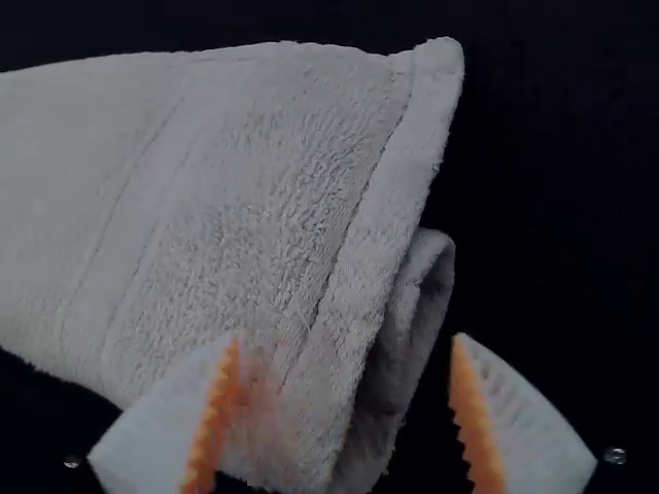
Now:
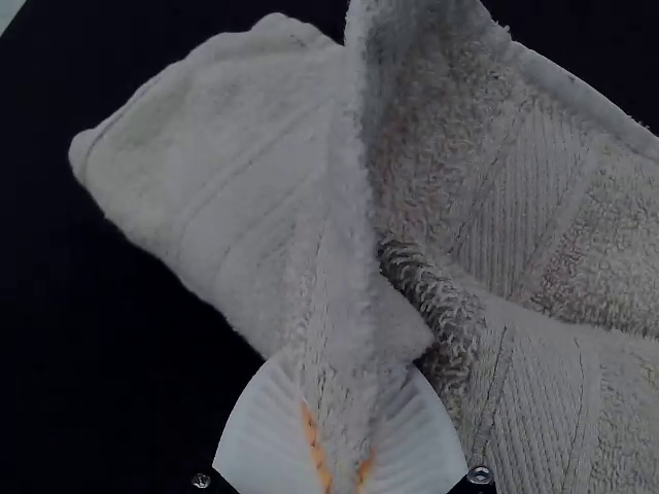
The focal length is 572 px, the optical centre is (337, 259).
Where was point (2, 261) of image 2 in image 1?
out of view
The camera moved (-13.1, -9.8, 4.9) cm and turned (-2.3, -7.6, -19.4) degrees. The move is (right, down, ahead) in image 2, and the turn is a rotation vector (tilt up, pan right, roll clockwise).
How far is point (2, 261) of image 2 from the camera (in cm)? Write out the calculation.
Match in image 1: out of view, so can't triangulate
Depth ~ 22.9 cm
